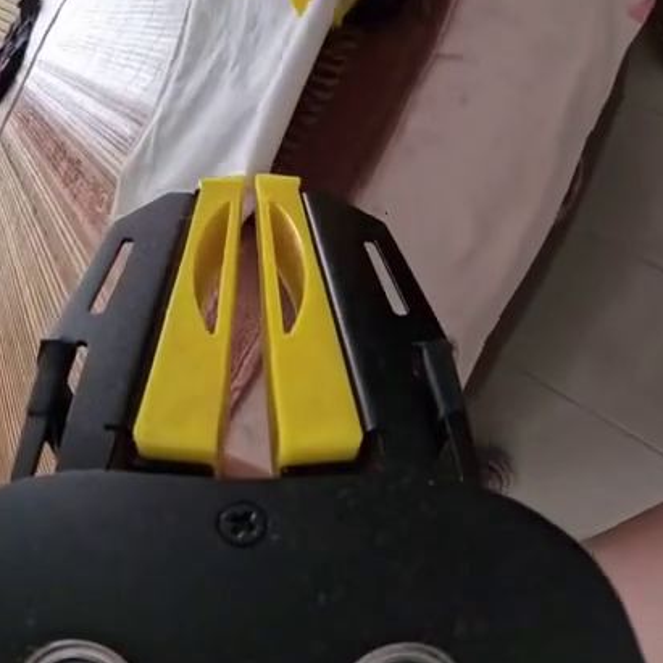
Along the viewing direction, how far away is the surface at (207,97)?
~0.442 meters
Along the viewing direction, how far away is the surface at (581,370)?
~0.853 meters
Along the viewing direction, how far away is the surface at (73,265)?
~0.619 meters
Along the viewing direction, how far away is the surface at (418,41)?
~0.301 meters
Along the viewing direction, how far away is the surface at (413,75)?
~0.307 meters
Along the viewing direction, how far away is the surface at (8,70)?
~1.190 meters
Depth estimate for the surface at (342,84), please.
~0.340 meters
